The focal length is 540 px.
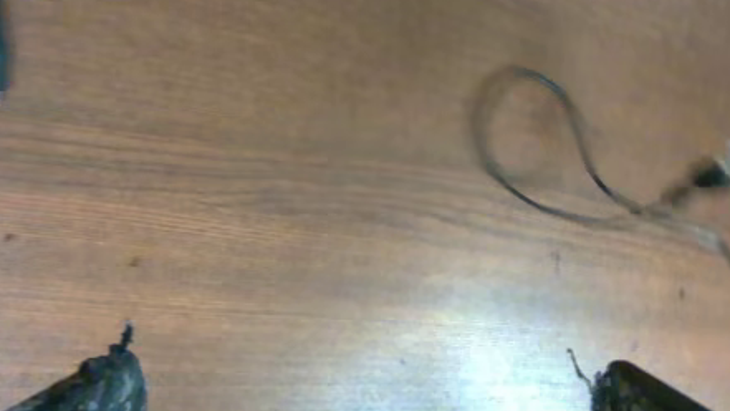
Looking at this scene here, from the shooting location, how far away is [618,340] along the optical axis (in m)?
0.430

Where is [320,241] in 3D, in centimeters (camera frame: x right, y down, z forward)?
(-2.7, 2.2, 33.4)

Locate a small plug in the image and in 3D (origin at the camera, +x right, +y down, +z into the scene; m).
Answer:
(725, 168), at (0.306, -0.032, 0.442)

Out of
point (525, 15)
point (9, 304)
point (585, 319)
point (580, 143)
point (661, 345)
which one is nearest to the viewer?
point (9, 304)

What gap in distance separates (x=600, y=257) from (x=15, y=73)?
39.7cm

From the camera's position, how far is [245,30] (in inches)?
11.86

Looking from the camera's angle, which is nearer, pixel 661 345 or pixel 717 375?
pixel 661 345

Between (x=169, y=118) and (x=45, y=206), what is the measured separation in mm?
77

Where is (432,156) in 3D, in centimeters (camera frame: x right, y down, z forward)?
(4.5, -3.2, 35.1)

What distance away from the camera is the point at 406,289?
0.359m

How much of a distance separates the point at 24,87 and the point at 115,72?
0.043 m

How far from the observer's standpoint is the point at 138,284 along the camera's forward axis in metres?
0.303

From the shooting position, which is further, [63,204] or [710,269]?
[710,269]

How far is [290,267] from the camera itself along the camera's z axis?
33.1 centimetres

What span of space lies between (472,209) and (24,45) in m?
0.275

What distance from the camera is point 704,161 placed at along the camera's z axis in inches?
17.06

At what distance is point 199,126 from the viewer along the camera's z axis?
0.988 feet

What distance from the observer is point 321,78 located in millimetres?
319
